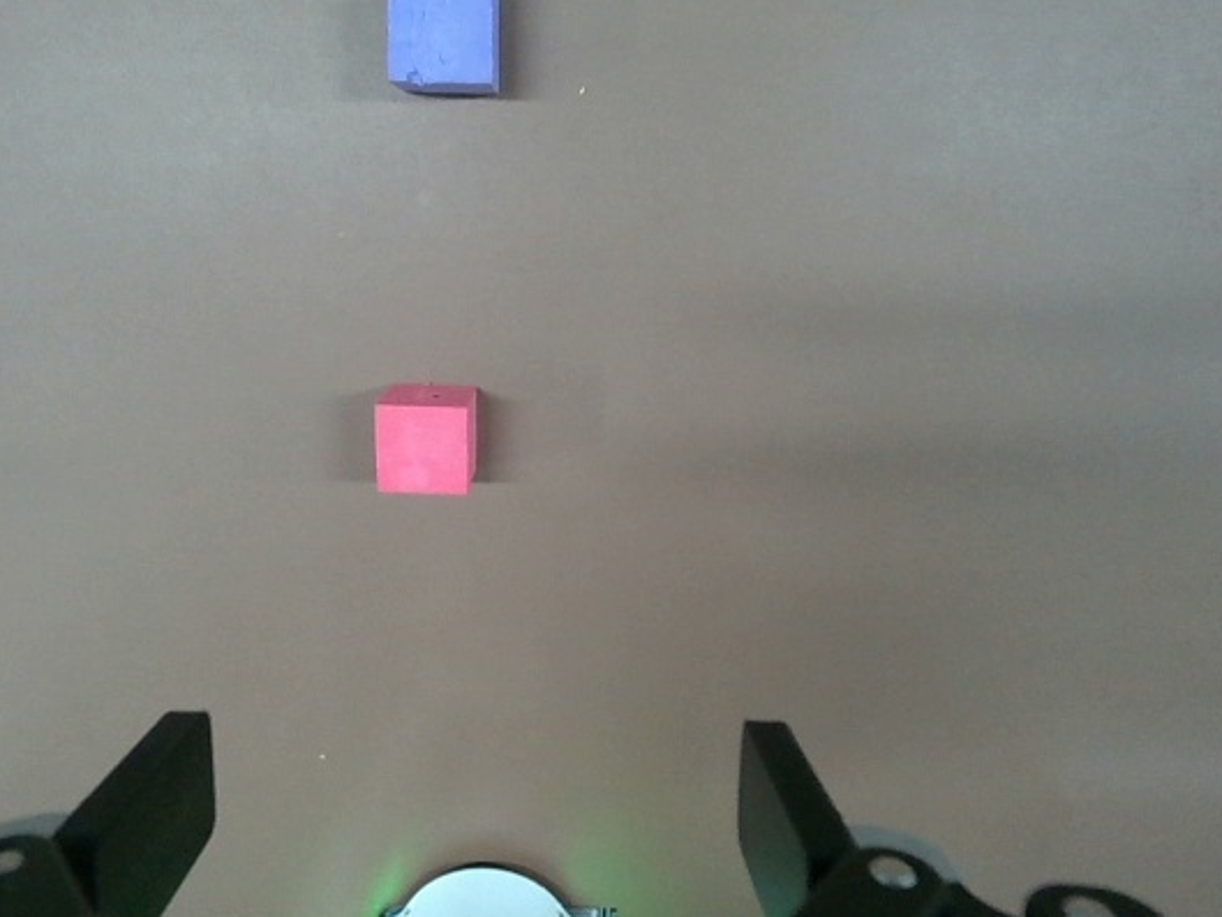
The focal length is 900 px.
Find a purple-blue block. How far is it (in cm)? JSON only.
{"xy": [442, 12], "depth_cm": 50.8}
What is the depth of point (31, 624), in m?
0.684
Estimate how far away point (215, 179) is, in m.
0.593
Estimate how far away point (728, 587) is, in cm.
66.1
